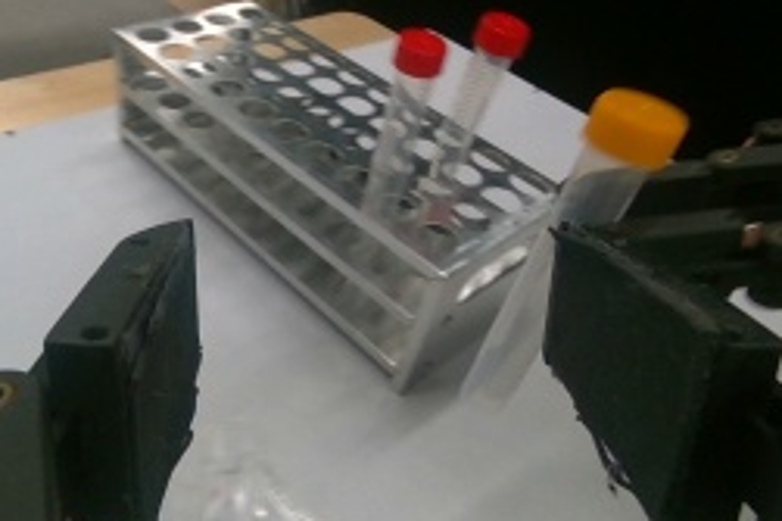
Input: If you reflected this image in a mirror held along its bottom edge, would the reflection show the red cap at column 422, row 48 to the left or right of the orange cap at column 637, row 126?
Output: Left
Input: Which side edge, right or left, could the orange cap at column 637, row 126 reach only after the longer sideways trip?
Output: Left
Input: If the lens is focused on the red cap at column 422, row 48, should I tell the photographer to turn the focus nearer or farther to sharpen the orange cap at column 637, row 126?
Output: Nearer
